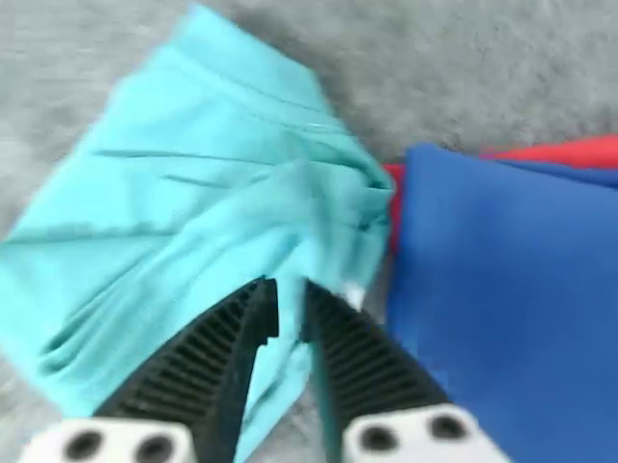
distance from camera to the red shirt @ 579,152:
16.5 centimetres.
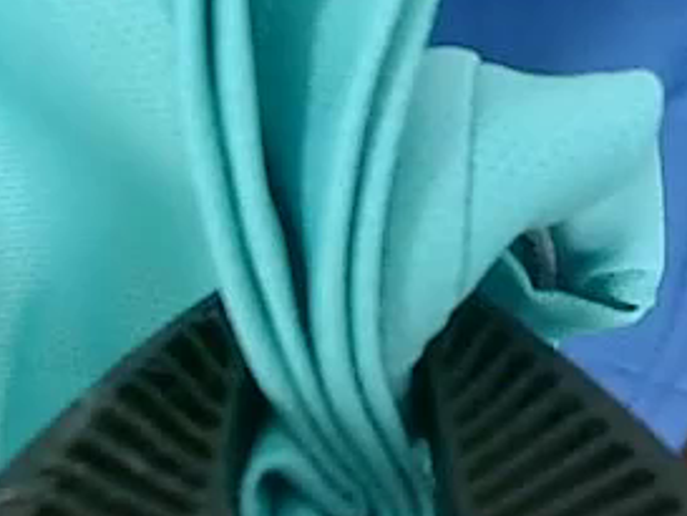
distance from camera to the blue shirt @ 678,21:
23.0 centimetres.
